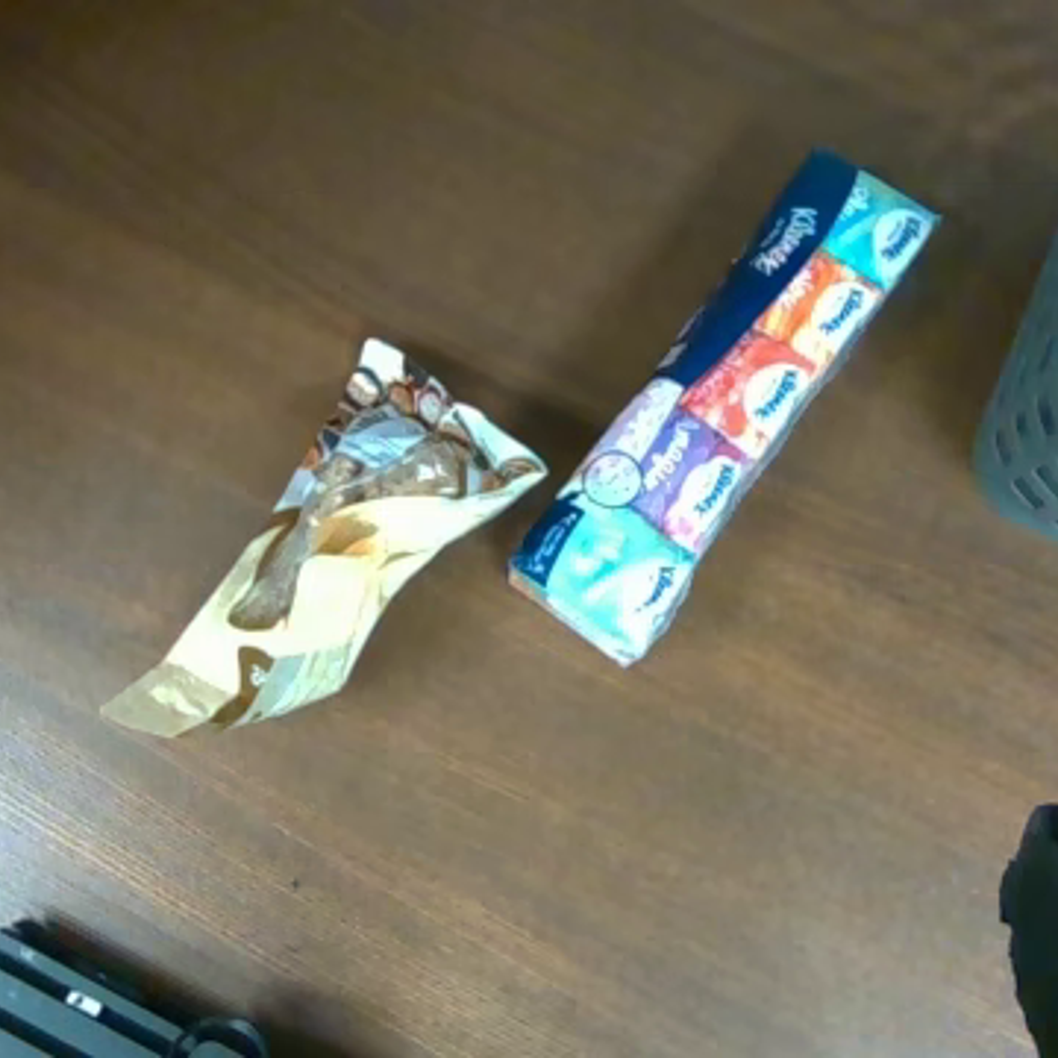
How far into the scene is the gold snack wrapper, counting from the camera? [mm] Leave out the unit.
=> 432
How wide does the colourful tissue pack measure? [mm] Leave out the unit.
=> 68
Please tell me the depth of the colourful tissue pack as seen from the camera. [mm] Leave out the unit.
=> 419
